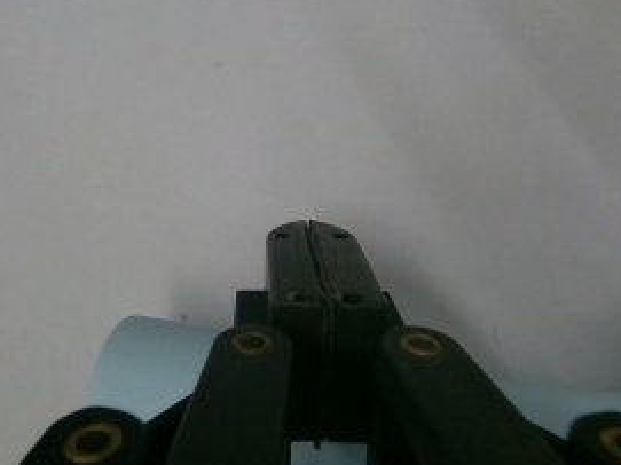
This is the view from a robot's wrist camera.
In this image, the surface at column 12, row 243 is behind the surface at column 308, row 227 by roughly 30 millimetres.
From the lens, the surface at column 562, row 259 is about 120 millimetres away.
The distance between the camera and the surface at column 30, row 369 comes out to 126 millimetres.
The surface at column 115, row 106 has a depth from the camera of 143 millimetres.
